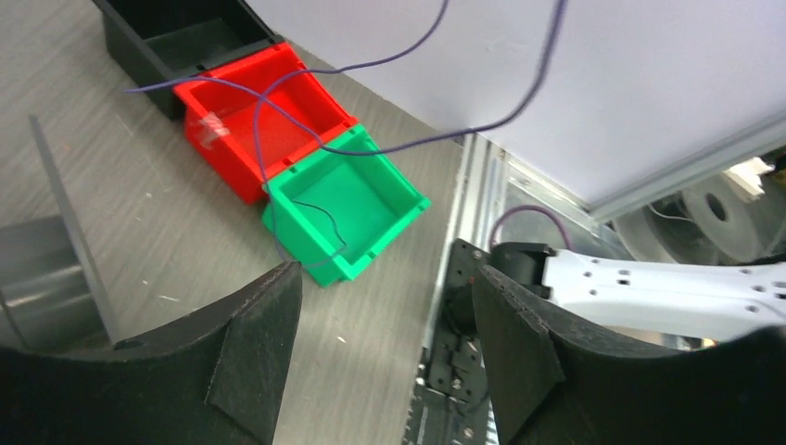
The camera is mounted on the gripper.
How much lateral travel brings the tool tip in line with the green bin at [348, 199] (mm)? Use a full sentence.
Answer: The off-center distance of the green bin at [348, 199] from the gripper centerline is 51mm to the left.
fingertips—the red bin at [263, 123] distance (mm)? Use a full sentence.
Answer: Measured from the fingertips, the red bin at [263, 123] is 388mm away.
how much further forward from the jaw tips to the green bin at [348, 199]
Measure in mm. Use a full sentence.
Answer: Projected onto the approach axis, the distance from the fingertips to the green bin at [348, 199] comes to 259mm.
